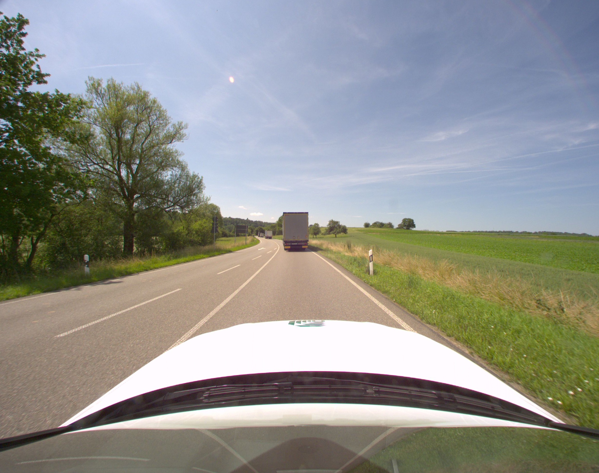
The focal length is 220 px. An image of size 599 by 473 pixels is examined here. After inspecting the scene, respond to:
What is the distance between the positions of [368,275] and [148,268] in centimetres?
1079

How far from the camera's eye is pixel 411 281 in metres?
6.47

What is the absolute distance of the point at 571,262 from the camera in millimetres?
19960

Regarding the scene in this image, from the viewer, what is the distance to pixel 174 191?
23968 millimetres

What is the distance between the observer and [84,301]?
18.3 ft

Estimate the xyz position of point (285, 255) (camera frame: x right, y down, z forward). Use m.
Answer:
(-1.47, 1.63, 18.06)

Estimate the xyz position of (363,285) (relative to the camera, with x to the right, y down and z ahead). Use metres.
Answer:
(1.81, 1.51, 6.82)

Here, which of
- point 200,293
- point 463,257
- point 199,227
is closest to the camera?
point 200,293

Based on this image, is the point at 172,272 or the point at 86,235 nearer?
the point at 172,272

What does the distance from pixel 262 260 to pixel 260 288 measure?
824cm

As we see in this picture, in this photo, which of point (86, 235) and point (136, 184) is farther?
point (136, 184)

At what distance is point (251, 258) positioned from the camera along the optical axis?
52.8 feet

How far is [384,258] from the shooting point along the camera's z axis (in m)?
10.2

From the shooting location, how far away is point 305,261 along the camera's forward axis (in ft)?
45.5

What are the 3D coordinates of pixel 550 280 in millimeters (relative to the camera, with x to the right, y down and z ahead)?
(10964, 2003, 9943)

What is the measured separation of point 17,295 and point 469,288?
12133mm

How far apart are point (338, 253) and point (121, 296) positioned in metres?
13.6

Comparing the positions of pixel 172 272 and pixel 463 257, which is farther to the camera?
pixel 463 257

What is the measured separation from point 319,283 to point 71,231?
17.5 meters

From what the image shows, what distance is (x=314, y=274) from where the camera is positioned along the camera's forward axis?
9.15m

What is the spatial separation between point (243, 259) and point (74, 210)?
1139 cm

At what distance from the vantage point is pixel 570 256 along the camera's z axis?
24.6m

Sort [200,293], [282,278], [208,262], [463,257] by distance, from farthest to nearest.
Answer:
[463,257] > [208,262] > [282,278] > [200,293]
